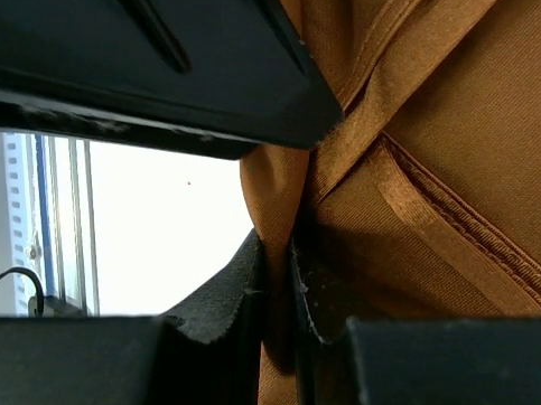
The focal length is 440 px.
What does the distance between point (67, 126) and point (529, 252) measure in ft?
0.39

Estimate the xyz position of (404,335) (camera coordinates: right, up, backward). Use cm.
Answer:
(1.0, -1.0, -3.3)

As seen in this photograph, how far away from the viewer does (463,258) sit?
107mm

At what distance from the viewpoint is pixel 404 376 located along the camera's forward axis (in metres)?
0.03

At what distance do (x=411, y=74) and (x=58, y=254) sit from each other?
261mm

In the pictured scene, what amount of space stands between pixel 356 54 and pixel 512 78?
40 millimetres

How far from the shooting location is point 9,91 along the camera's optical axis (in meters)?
0.07

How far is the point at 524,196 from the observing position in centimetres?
10.0

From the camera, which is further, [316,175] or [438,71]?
[316,175]

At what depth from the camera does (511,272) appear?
0.335ft

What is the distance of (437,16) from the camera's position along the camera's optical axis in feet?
0.33

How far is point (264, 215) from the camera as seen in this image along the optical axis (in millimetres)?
128

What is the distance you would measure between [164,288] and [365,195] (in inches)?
5.05

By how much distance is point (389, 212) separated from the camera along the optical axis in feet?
0.39

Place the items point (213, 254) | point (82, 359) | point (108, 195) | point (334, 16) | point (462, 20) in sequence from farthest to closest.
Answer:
1. point (108, 195)
2. point (213, 254)
3. point (334, 16)
4. point (462, 20)
5. point (82, 359)

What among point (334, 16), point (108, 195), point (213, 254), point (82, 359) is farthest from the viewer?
point (108, 195)

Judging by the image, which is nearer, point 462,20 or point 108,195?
point 462,20

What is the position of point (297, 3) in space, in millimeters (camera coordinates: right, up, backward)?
(8, 56, -121)

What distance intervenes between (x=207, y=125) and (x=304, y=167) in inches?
2.08

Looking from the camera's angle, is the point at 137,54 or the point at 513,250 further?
the point at 513,250

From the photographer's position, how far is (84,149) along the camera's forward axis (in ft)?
0.83

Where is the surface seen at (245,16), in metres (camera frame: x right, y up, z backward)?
(-0.005, 0.036, -0.083)

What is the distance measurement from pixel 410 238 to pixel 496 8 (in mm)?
59
